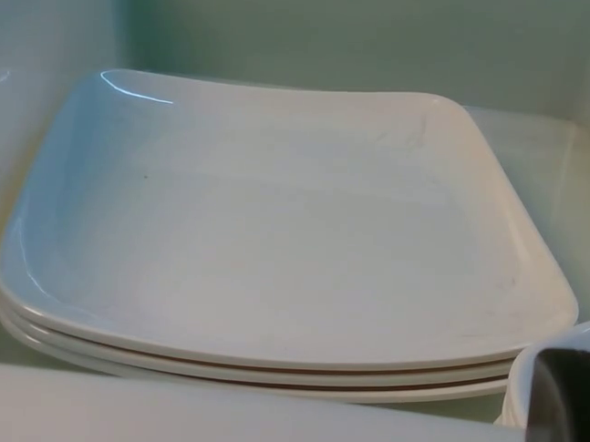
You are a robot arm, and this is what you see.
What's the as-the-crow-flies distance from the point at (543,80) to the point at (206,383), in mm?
384 millimetres
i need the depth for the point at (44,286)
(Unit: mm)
321 millimetres
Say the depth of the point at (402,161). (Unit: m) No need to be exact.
0.46 metres
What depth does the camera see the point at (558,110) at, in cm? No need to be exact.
59 centimetres
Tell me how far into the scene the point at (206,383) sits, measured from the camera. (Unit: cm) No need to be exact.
30 centimetres
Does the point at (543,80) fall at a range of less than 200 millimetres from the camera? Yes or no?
no
